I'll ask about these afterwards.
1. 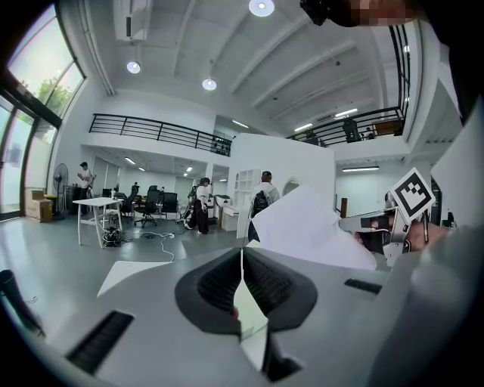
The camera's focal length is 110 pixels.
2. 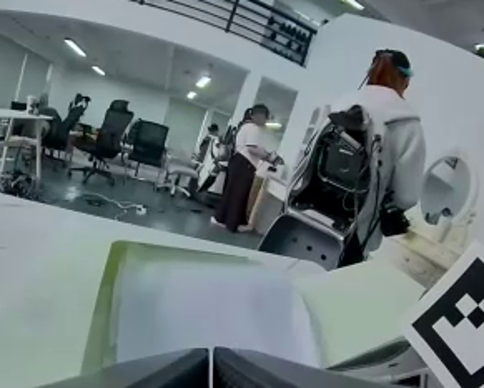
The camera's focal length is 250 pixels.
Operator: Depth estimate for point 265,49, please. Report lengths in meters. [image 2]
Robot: 4.70
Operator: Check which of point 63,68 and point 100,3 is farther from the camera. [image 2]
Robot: point 63,68
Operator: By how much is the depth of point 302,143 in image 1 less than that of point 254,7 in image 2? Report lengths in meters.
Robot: 2.23
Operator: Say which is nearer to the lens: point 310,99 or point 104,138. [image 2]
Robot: point 104,138
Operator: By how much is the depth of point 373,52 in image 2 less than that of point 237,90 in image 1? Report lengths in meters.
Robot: 2.14
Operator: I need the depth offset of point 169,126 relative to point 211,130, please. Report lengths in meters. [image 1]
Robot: -1.22
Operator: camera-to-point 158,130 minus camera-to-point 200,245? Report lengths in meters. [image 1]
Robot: 1.52
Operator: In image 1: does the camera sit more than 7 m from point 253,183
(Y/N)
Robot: N.
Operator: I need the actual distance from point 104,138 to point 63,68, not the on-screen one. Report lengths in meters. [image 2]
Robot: 4.74
